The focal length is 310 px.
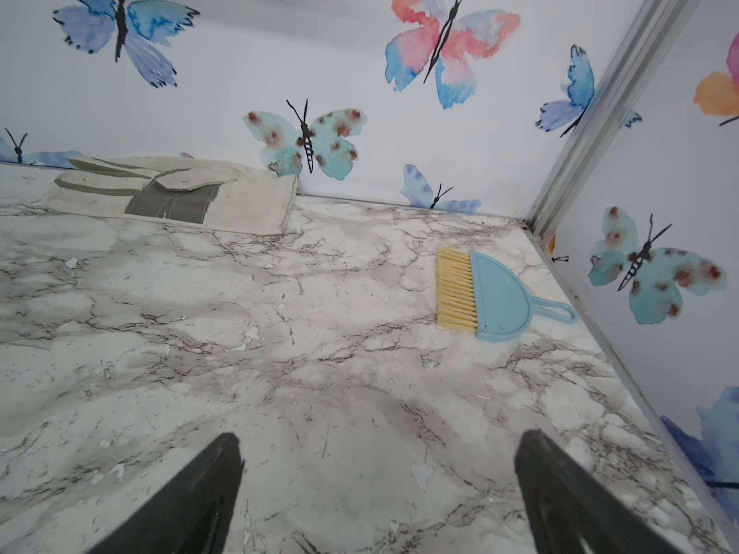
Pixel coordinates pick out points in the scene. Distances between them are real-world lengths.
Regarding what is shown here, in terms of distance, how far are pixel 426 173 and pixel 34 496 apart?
18.29 inches

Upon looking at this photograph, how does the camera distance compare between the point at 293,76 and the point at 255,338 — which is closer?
the point at 255,338

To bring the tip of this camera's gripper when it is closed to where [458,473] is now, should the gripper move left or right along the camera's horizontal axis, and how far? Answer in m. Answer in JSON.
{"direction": "right", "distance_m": 0.061}

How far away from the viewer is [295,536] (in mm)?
180

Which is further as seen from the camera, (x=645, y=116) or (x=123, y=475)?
(x=645, y=116)

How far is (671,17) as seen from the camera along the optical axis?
13.12 inches

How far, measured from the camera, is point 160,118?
15.23 inches

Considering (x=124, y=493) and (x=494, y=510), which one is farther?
(x=494, y=510)

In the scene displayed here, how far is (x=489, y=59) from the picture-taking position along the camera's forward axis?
375 mm

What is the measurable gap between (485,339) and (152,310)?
30.2 cm

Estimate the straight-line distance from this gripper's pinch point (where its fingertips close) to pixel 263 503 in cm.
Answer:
13.7

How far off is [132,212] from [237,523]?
0.309 m

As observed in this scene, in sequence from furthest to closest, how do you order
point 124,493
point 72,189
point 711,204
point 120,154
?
point 120,154 > point 72,189 > point 711,204 > point 124,493

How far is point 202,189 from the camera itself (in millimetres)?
382

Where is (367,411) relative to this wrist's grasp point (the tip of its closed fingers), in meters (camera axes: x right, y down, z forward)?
(-0.003, 0.045, 0.142)

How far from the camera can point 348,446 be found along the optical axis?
0.219 meters

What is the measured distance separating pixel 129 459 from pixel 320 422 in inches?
4.62

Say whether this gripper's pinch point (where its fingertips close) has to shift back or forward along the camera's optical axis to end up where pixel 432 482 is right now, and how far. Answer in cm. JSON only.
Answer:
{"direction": "forward", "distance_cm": 11.6}

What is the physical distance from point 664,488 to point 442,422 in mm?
176

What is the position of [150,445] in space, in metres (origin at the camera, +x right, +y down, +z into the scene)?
(-0.139, 0.100, 0.199)

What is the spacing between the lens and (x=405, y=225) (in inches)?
16.66

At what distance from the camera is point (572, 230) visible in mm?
457

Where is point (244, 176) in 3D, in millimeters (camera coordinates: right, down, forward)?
(-168, -126, 417)

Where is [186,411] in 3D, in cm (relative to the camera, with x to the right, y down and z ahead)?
(-12.6, 8.7, 21.6)

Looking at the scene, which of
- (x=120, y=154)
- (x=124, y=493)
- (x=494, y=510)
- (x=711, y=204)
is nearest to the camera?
(x=124, y=493)

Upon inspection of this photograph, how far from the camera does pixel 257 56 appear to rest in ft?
1.176

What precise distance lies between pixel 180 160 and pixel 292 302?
0.267 metres
